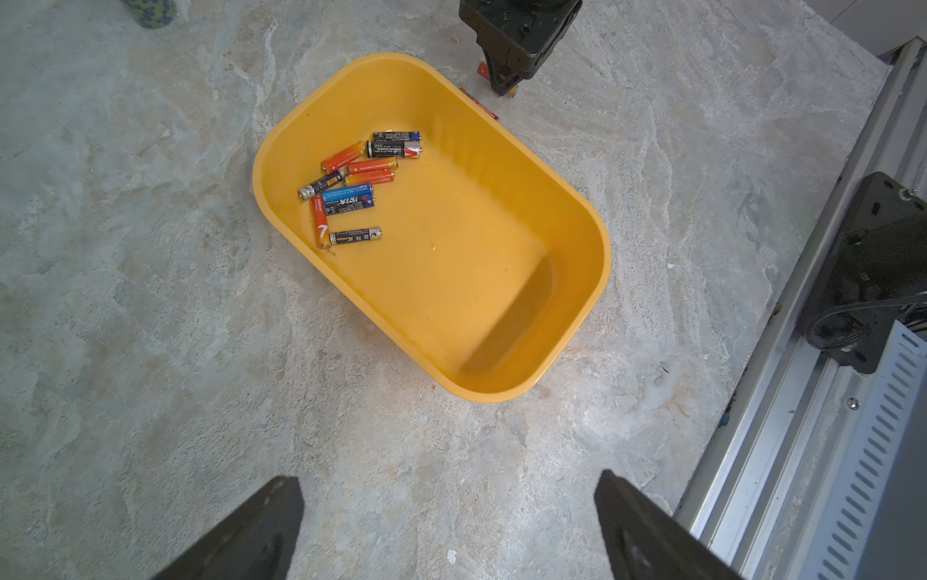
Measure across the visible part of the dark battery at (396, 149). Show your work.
Actual span ≈ 4.8 cm
Opposite edges: (367, 149), (421, 149)
Apparent span = 421 - 367 = 54 px
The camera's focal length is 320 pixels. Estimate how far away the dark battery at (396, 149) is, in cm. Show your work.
Distance = focal length × actual span / apparent span = 320 × 4.8 / 54 = 28.4 cm
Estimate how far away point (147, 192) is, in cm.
27.1
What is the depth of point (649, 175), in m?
0.326
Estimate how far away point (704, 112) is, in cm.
35.0
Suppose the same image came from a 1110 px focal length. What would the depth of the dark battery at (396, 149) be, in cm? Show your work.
Distance = focal length × actual span / apparent span = 1110 × 4.8 / 54 = 98.7 cm
